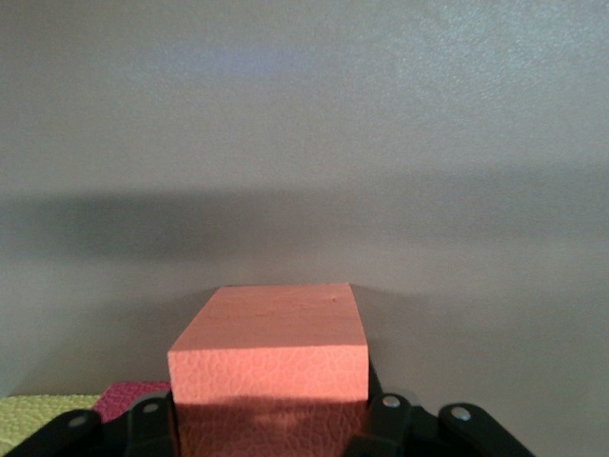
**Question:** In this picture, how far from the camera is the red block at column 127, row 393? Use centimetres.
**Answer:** 17.6 cm

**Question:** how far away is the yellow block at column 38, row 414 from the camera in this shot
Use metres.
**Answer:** 0.187 m

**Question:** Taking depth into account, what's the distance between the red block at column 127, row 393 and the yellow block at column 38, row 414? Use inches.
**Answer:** 2.2 in

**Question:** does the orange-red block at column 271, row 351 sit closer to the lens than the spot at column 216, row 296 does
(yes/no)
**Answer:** yes

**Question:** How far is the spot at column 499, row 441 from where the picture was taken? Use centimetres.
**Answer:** 9.3 cm

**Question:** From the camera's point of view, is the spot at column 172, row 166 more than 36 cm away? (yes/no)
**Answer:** no

